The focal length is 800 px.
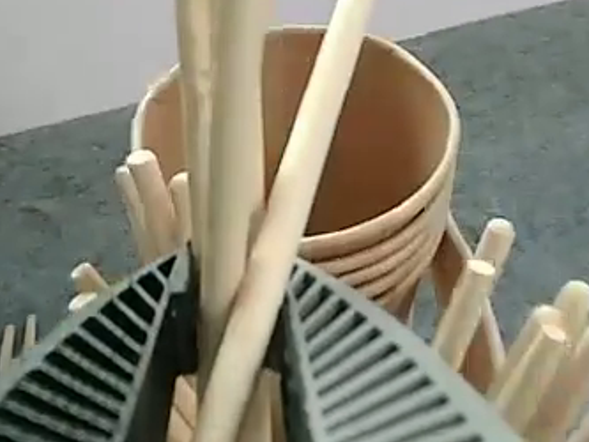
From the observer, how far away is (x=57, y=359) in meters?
0.104

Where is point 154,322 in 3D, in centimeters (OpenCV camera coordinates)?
(-2.0, 1.4, 11.3)

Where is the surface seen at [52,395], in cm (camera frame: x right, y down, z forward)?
(-2.9, 2.1, 9.7)

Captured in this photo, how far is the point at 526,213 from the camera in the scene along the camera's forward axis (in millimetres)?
446

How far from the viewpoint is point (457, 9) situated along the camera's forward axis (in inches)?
24.16

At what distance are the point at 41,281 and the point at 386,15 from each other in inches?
12.59

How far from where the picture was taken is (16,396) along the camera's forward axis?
97 mm

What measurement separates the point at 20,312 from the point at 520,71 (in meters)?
0.351

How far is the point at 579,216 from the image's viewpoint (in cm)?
44.7

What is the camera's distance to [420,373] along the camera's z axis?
0.100 m

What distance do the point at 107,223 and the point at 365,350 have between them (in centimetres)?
36.7

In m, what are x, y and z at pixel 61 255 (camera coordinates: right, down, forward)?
(-0.126, 0.019, 0.432)

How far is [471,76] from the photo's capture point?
53.1 centimetres

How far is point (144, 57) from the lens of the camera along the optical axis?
1.736 feet

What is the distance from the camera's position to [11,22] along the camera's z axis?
0.477 m
